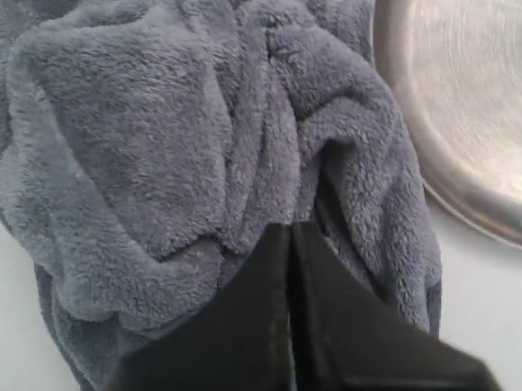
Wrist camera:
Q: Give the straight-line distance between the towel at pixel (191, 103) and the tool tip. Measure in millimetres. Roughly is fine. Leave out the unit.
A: 104
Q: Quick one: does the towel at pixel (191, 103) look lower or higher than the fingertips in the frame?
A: higher
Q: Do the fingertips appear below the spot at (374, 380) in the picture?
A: no
